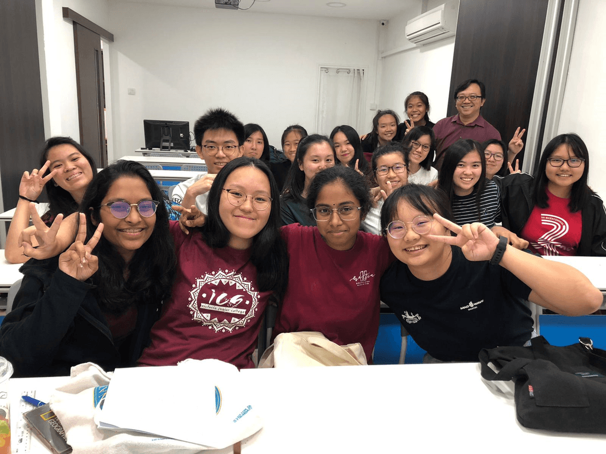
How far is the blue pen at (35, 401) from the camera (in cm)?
107.1
